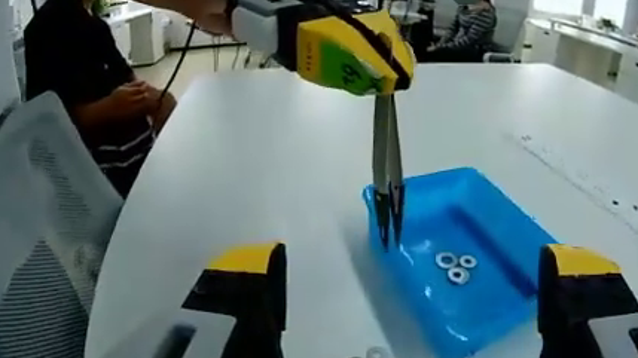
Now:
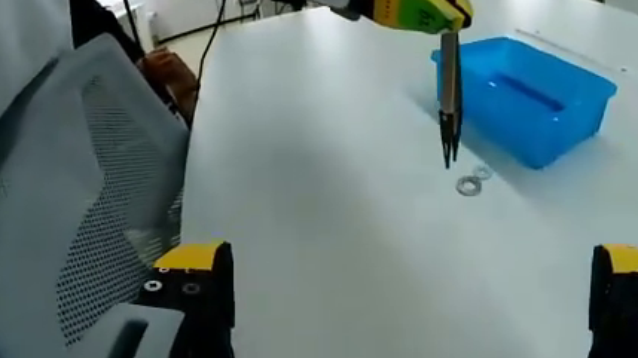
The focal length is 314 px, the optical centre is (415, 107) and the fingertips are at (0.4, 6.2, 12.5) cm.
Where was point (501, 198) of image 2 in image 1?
out of view
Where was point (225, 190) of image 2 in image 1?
[134, 287]
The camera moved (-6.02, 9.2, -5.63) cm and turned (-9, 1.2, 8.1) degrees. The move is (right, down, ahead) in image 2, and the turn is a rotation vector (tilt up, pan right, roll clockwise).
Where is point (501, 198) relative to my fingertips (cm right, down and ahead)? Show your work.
In image 1: out of view, so can't triangulate
Estimated depth ~ 22.1 cm
Right of the camera ~ 6.5 cm
Down from the camera ~ 6.8 cm
Offset = (right, down, depth) - fingertips = (6.5, 6.8, 22.1) - (0.4, 6.2, 12.5) = (6.1, 0.6, 9.6) cm
Between the fingers? no
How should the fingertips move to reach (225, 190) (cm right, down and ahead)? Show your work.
In image 1: (134, 287)
Lens distortion: too large to triangulate
Estimated depth ~ 22.4 cm
Right of the camera ~ -16.0 cm
Down from the camera ~ 7.1 cm
Offset = (right, down, depth) - fingertips = (-16.0, 7.1, 22.4) - (0.4, 6.2, 12.5) = (-16.4, 0.9, 9.9) cm
Between the fingers? no
